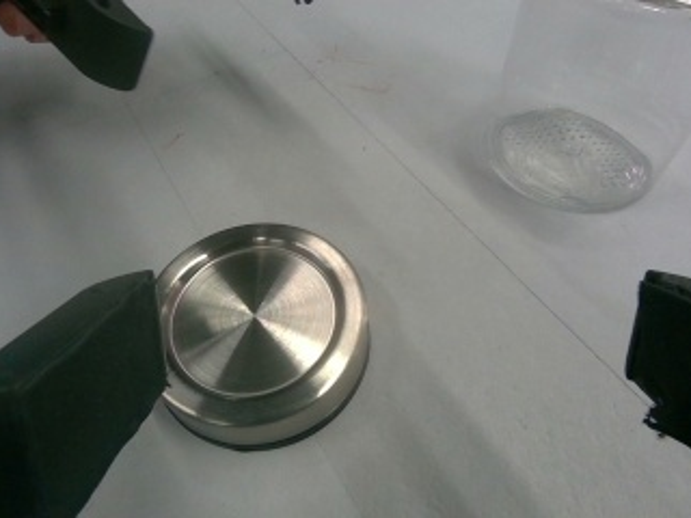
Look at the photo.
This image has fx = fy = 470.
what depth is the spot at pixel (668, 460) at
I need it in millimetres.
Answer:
136
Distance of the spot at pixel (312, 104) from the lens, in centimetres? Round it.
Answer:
24
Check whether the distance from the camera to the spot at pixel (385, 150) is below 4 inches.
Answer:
nope
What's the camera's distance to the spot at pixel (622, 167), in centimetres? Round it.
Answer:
20
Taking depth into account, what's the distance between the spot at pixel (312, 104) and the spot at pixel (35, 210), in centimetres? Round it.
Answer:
13
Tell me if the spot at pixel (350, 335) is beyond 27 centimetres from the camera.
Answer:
nope
